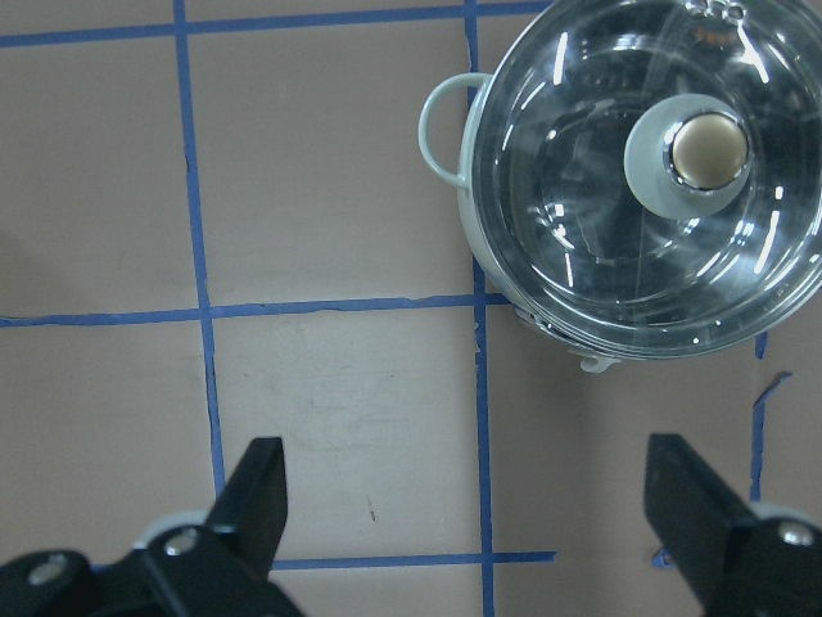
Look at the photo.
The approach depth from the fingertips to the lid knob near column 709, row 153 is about 163 mm.
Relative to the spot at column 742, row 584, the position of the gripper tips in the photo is higher.
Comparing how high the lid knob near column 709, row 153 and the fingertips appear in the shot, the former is higher.
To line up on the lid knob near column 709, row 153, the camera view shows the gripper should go up.
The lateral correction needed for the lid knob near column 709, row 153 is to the right.
